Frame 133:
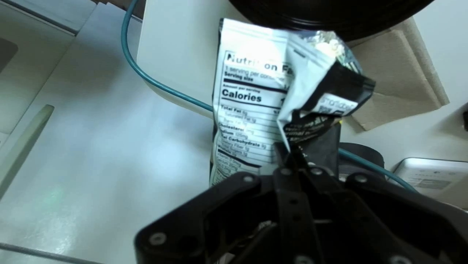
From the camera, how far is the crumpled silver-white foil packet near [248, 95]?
I'd say 152 millimetres.
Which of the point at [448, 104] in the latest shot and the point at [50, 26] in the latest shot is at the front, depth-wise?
It's the point at [448, 104] in the latest shot.
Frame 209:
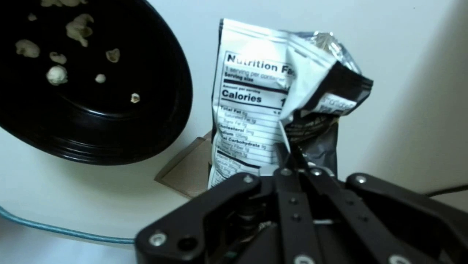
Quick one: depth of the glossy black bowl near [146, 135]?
It's roughly 264 millimetres from the lens.
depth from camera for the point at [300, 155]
I'd estimate 148 millimetres.
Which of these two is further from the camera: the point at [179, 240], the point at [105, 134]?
The point at [105, 134] is further away.
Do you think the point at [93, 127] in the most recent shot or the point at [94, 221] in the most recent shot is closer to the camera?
Pretty sure it's the point at [93, 127] in the most recent shot.
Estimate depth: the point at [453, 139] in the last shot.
It's roughly 323 millimetres from the lens.
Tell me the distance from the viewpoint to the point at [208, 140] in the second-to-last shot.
1113 millimetres.
